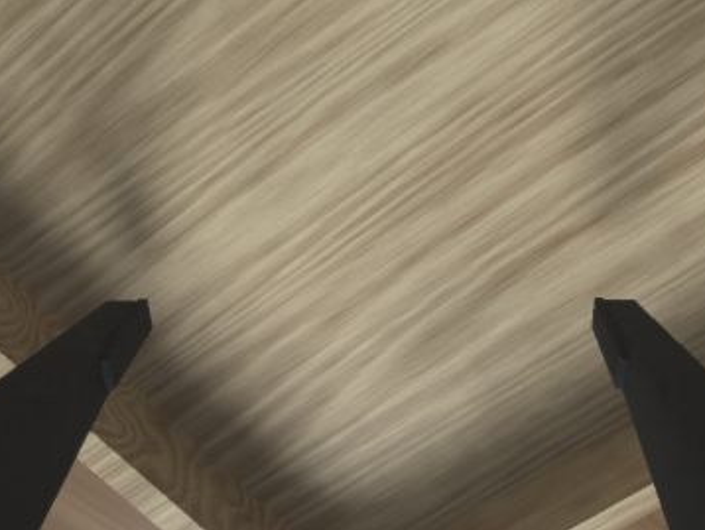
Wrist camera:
How far back from the lens is the spot at column 501, row 393? Answer in inches. Format: JSON -> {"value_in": 6.9}
Camera-to-tray located at column 420, row 127 range? Answer in inches. Format: JSON -> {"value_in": 5.8}
The spot at column 176, row 225 is less than 4.1 inches from camera, true? Format: JSON -> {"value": false}
